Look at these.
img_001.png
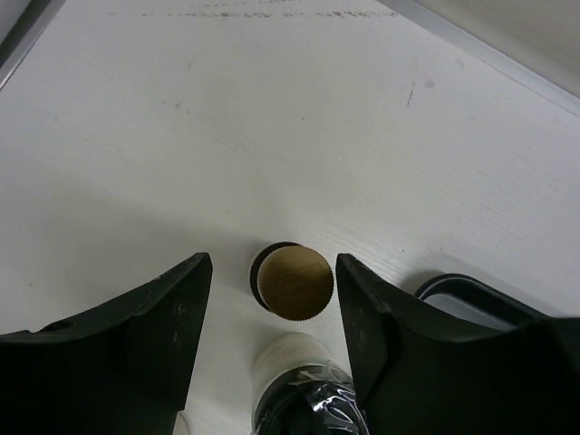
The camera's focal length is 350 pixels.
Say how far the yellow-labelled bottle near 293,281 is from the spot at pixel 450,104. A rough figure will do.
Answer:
It's about 26cm.
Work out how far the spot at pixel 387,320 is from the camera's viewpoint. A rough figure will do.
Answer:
Estimated at 8cm.
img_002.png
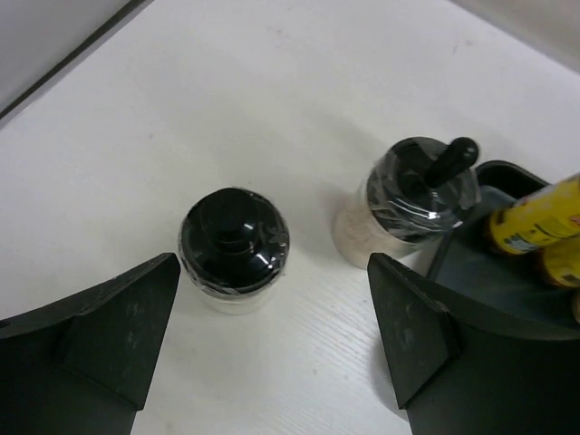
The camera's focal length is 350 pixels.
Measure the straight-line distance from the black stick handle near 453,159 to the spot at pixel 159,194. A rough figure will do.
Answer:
My estimate is 23cm.
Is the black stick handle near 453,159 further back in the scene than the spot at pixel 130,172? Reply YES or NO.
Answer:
NO
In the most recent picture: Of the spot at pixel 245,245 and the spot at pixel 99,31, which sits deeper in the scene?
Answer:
The spot at pixel 99,31 is farther.
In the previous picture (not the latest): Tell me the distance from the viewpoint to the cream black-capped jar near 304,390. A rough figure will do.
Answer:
It's about 17cm away.
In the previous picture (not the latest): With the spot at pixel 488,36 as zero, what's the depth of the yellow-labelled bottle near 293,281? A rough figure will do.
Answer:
Approximately -19cm.
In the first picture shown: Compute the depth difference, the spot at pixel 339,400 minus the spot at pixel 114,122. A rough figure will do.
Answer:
Estimated -12cm.
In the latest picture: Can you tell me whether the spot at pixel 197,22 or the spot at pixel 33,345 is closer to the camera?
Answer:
The spot at pixel 33,345.
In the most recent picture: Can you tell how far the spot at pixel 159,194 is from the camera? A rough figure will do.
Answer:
30cm.
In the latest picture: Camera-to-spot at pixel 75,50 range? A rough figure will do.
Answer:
I'd say 37cm.
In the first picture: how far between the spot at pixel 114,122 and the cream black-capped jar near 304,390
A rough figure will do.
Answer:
Estimated: 25cm.
